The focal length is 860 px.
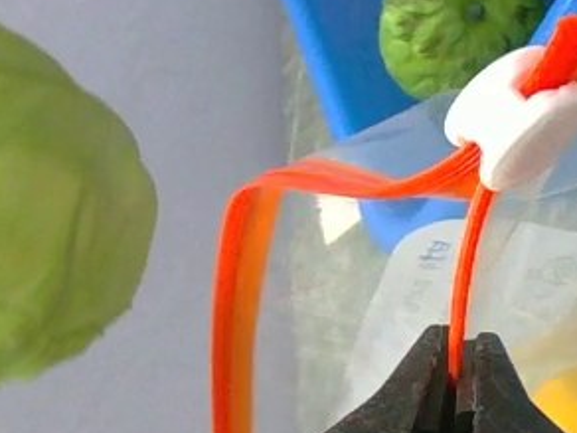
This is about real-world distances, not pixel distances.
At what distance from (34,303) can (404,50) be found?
0.211m

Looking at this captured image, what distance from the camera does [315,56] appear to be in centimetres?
44.9

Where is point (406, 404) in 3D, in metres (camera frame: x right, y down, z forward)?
(0.015, 0.024, 0.107)

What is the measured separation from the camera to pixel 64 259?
0.735 ft

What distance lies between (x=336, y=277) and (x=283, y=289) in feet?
0.326

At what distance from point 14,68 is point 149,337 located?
54.2 centimetres

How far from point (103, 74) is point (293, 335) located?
0.272m

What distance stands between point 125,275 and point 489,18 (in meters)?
0.204

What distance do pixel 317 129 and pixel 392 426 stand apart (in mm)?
656

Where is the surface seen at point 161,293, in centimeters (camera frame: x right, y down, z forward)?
(-10.1, 6.5, 75.9)

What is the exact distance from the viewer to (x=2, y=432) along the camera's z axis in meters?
0.695

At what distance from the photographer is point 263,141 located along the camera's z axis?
0.822m

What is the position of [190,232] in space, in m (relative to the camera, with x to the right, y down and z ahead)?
(-0.079, 0.014, 0.779)

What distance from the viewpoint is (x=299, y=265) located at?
770 millimetres

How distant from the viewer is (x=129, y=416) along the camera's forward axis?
2.399ft

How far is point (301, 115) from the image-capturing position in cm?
78.0

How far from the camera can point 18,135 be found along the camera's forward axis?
219 millimetres

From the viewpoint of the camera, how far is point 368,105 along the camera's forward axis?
0.426 metres
